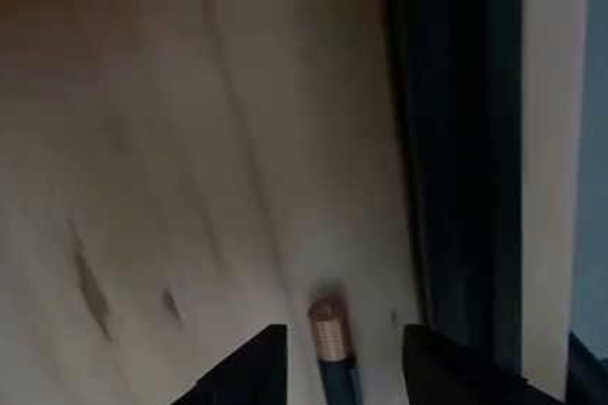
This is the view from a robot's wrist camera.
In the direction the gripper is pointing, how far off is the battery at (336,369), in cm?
Roughly 1.4 centimetres
